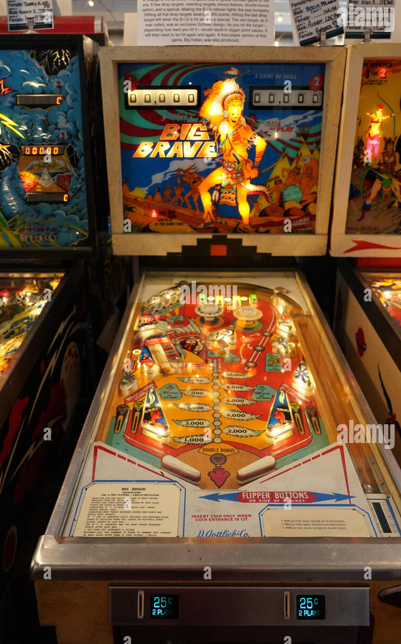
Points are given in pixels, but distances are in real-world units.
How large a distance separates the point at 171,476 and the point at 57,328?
88 cm

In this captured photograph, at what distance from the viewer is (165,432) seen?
131 centimetres

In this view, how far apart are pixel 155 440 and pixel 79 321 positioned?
102cm

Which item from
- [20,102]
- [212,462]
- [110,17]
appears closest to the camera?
[212,462]

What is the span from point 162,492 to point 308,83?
1502mm

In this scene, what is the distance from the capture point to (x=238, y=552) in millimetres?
956

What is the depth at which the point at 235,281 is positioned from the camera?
84.3 inches

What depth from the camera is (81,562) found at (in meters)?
0.94

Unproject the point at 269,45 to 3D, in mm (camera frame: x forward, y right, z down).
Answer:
(1730, 247, -985)

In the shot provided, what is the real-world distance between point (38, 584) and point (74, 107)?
60.6 inches

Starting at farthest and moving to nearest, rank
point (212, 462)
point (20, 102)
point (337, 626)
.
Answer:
point (20, 102)
point (212, 462)
point (337, 626)

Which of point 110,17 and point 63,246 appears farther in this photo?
point 110,17

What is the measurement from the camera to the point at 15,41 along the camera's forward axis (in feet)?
5.61

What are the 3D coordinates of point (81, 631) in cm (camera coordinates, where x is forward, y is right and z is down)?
(102, -25, 65)

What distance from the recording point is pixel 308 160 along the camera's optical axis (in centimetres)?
188

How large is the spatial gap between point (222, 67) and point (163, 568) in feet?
5.36

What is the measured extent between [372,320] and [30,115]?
4.78ft

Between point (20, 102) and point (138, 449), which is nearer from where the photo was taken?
point (138, 449)

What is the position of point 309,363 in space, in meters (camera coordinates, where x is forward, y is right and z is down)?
(1.60, 0.36, 0.14)

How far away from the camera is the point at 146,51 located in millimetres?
1708

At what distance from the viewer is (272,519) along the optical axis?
3.45 feet

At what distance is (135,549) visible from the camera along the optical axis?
3.18ft

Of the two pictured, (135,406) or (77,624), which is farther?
(135,406)
